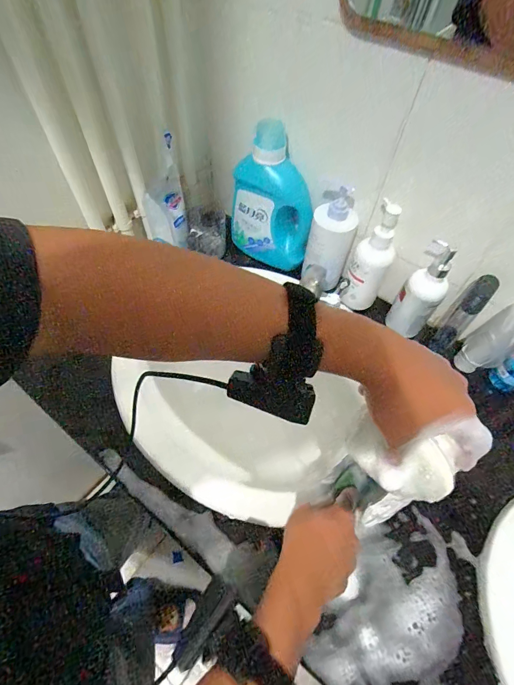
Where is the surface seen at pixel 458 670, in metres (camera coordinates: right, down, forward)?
(0.244, 0.398, 0.422)

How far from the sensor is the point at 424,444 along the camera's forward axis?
28.6 cm

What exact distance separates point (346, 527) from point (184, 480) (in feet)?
0.845

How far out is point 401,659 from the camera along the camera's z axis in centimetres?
42.8

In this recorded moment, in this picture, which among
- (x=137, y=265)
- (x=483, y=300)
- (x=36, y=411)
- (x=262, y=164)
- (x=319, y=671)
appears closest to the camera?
(x=137, y=265)

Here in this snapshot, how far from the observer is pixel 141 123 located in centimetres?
64.2

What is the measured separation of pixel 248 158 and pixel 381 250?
28.4 centimetres

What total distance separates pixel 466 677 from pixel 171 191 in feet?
2.657

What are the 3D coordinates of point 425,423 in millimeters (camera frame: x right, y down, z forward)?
(136, 66, 282)

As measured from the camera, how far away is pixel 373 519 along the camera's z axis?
0.390 meters

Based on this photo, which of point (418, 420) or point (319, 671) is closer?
point (418, 420)

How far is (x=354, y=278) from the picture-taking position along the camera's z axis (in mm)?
635

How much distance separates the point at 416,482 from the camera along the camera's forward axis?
0.984ft

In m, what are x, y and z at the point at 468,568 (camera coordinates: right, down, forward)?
(0.293, 0.312, 0.481)

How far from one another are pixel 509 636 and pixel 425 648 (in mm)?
110

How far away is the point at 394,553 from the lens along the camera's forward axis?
48.9 centimetres

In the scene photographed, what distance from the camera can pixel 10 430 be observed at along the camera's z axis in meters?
0.740

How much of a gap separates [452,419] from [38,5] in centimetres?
48.8

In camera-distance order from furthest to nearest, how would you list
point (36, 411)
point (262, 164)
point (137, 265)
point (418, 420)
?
point (36, 411) > point (262, 164) > point (418, 420) > point (137, 265)

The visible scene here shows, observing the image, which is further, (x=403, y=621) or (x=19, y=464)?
(x=19, y=464)

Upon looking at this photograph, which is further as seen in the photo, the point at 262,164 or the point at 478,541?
the point at 262,164

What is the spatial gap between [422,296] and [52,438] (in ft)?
2.718

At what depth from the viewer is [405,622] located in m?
0.446
